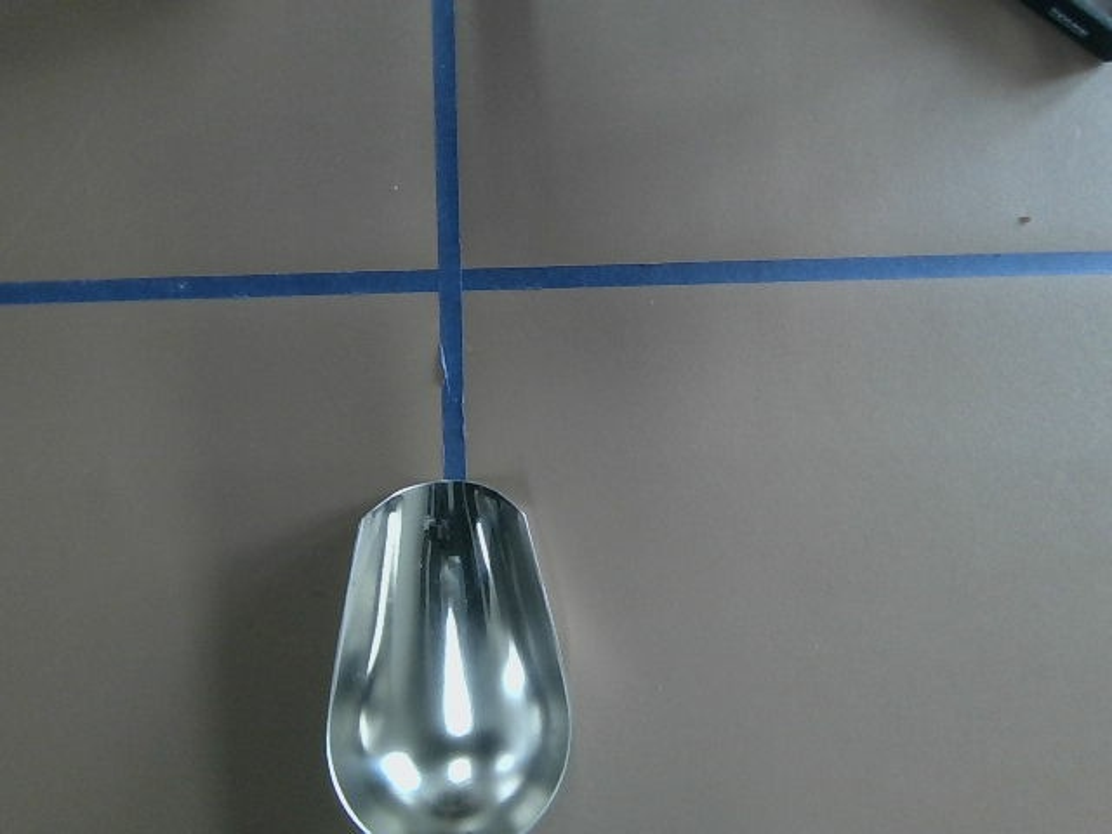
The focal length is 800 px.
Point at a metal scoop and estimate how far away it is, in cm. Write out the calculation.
Position in the image: (449, 678)
Edge pixels: (336, 657), (560, 657)
Apparent size = 560 - 336 = 224 px
Real size ≈ 9.3 cm
Depth = focal length · real size / apparent size = 800 · 9.3 / 224 = 33.2 cm
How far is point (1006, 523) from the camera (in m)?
0.365
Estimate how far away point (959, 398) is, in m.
0.364
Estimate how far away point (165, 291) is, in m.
0.357
